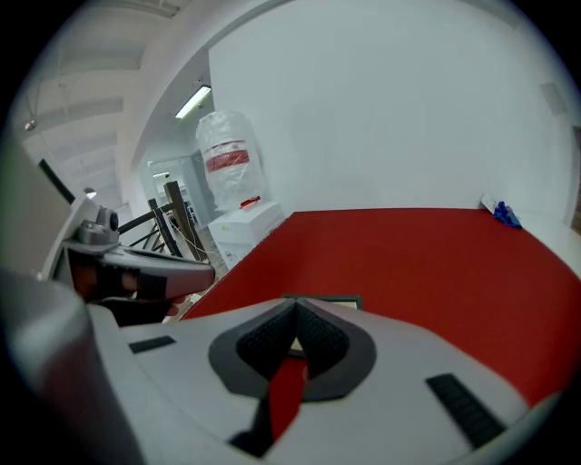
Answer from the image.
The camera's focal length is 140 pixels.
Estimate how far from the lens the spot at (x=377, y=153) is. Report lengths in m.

0.493

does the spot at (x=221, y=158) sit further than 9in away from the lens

Yes.

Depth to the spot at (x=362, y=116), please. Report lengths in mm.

445

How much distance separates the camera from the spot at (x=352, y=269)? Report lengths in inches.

11.9

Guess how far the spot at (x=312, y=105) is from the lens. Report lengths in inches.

19.6

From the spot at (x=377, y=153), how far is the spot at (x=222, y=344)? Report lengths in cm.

71.3

